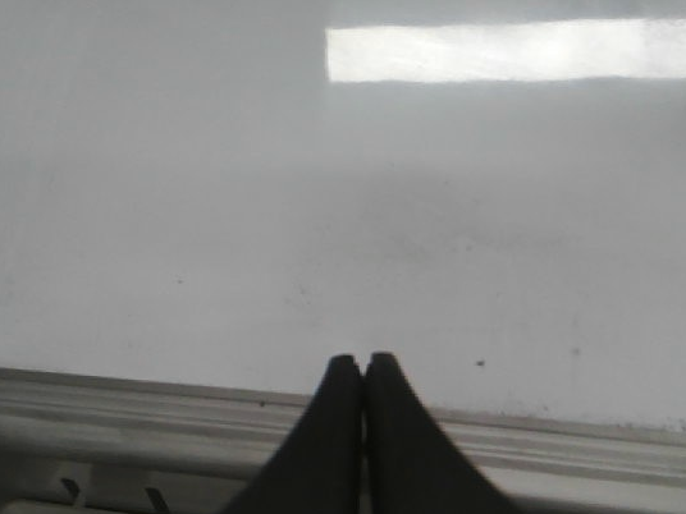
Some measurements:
Are the camera and the spot at pixel [242, 233] more than 560 mm apart?
=> no
At what distance from the camera does the spot at pixel [572, 361] appear? Reply in plain English.
=> The depth is 208 mm.
What's the distance to the spot at pixel [563, 327] from the camera position? Reply in plain English.
=> It's 209 mm away.
Camera-to-spot at pixel [99, 152] range? Reply in plain English.
=> About 247 mm.
Tell me the distance from the viewpoint to the spot at pixel [526, 503]. Reply in plain English.
=> Close to 208 mm.
Estimate the camera's range to the spot at pixel [567, 312]. Reply in plain English.
=> Estimated at 209 mm.
